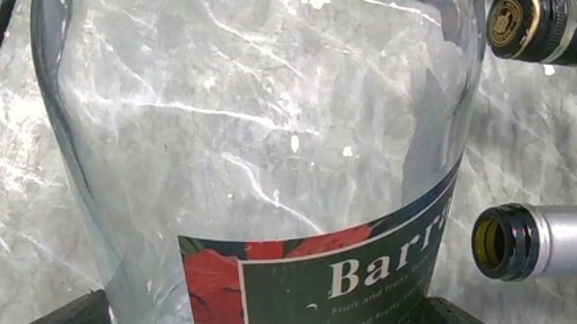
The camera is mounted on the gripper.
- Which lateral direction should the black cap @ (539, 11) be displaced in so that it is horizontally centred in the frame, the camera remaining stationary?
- left
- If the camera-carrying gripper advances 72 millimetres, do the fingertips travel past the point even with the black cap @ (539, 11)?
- no
